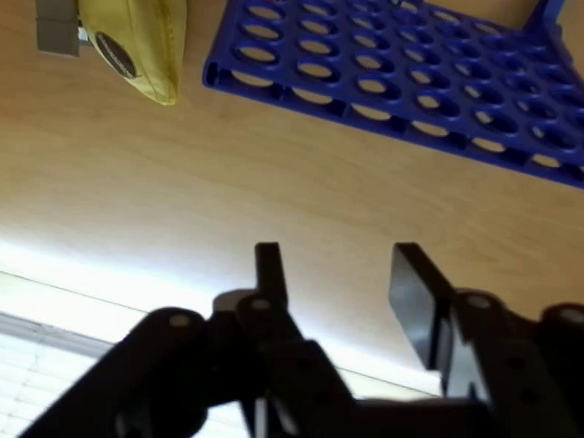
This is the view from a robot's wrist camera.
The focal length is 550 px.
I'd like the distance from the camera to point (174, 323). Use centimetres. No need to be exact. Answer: 11 cm
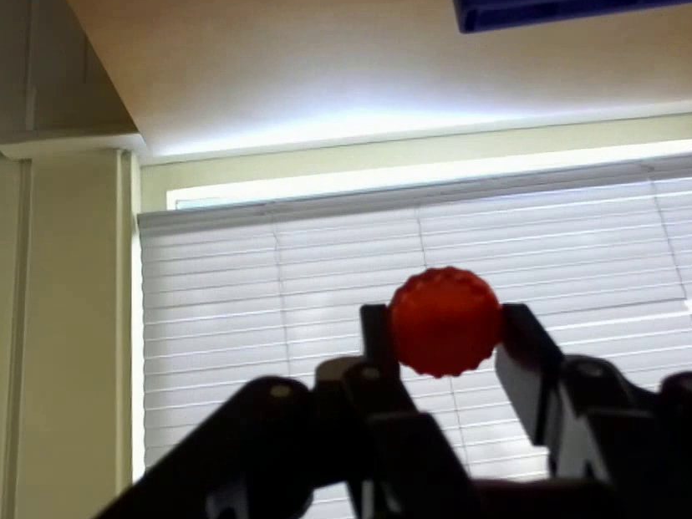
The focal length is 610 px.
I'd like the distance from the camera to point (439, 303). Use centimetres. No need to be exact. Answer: 16 cm
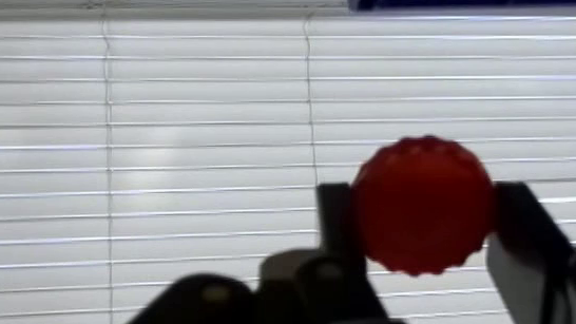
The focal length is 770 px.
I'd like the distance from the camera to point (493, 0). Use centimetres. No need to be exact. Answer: 20 cm
